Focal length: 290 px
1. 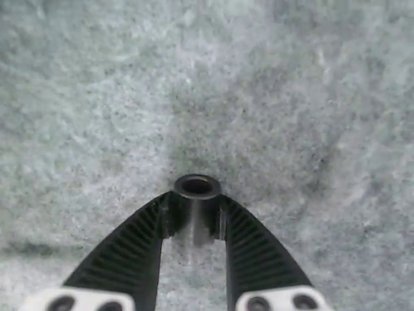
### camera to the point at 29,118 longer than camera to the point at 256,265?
yes

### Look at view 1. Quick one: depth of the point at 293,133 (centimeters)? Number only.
11.5

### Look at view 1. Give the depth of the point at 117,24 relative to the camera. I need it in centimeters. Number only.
10.5

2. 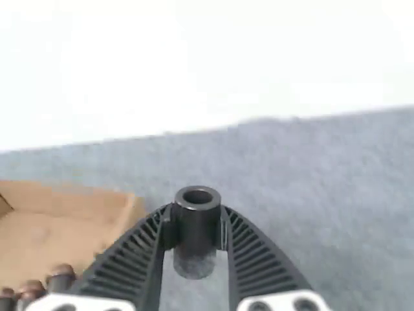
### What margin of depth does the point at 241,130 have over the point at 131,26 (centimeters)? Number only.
8.3

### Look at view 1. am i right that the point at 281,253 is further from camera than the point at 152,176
no

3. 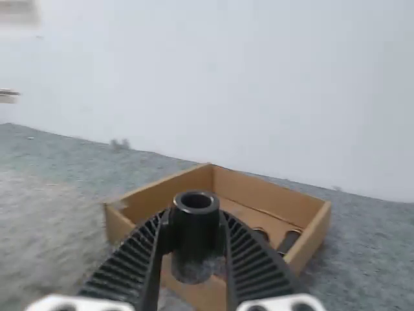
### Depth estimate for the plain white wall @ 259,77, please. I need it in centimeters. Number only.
40.8

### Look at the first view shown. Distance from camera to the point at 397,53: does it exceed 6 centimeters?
yes

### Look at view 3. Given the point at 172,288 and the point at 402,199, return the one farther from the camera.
point at 402,199

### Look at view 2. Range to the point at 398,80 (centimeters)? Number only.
39.9

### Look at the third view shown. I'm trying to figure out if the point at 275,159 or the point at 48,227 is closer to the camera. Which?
point at 48,227

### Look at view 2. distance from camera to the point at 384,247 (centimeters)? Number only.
28.5

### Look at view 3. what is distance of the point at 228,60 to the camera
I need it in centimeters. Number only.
41.5

